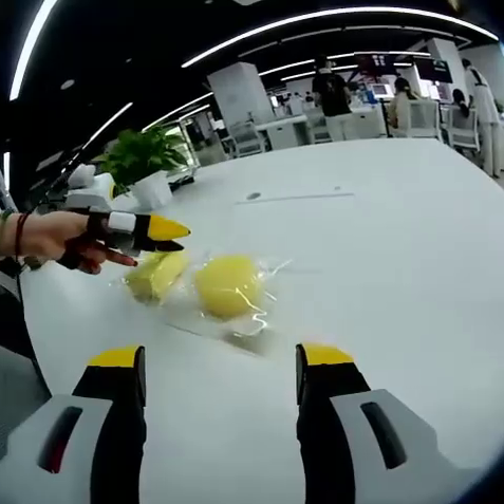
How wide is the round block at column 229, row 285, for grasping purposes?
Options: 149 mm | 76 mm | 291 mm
76 mm
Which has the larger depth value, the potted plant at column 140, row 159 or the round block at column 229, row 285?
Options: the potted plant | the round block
the potted plant
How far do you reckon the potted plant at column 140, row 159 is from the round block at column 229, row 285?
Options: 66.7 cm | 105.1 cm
66.7 cm
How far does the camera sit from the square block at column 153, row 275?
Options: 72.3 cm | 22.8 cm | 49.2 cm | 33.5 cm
33.5 cm
